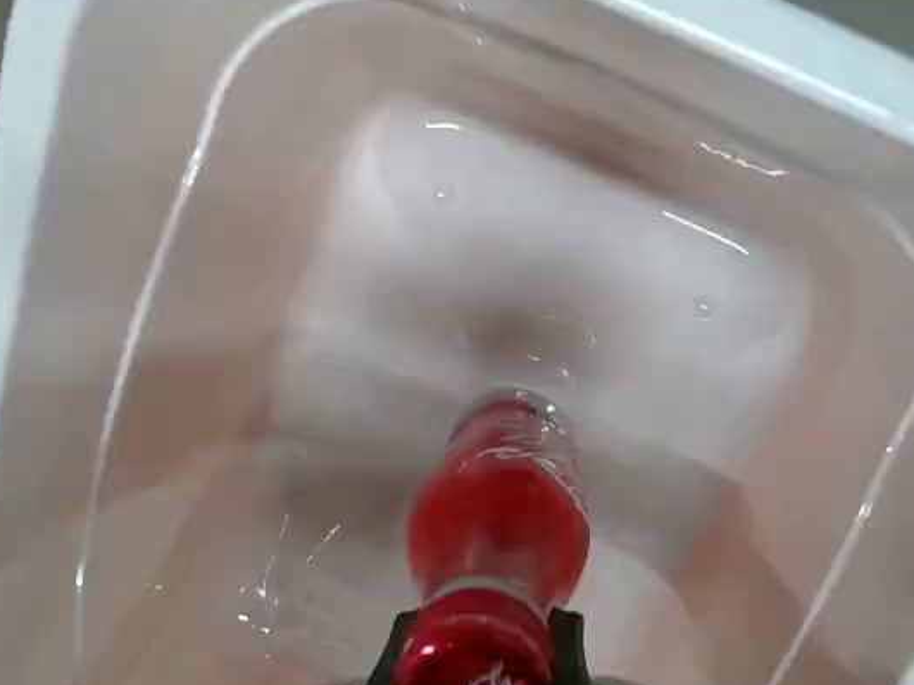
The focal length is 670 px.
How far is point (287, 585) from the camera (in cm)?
31.6
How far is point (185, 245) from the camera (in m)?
0.192
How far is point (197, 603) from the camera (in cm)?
29.5
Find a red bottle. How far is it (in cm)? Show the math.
Pixel: (499, 525)
Opposite edges: (412, 571), (575, 586)
Apparent size = √((575 - 412)² + (586 - 571)²) = 164 px
True size ≈ 4.4 cm
Distance = focal length · true size / apparent size = 670 · 4.4 / 164 = 18.0 cm
